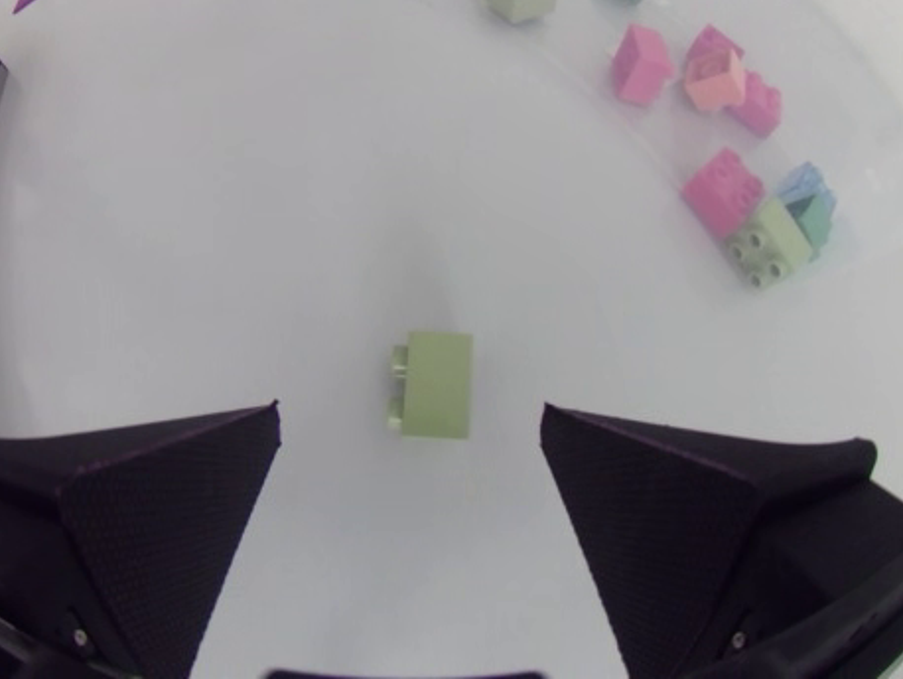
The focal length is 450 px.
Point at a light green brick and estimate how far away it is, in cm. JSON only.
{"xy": [434, 381], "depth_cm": 12.7}
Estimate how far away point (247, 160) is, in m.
0.186
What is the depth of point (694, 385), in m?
0.158
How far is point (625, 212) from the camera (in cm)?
18.2
